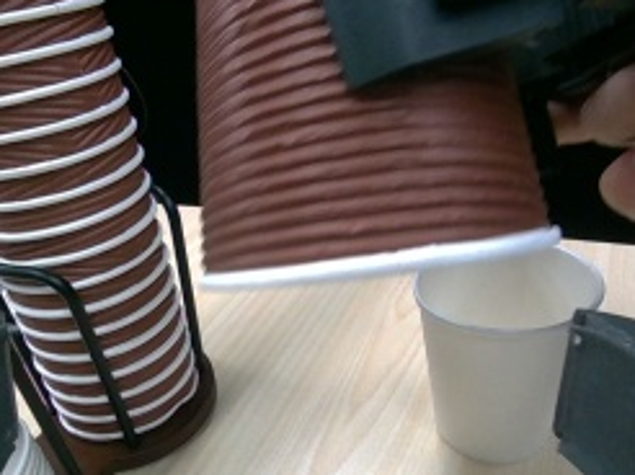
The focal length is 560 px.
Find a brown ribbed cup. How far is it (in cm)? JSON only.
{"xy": [347, 174], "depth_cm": 11.0}
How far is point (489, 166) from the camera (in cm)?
11.2
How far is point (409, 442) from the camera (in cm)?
29.1
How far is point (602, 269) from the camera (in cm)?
38.2
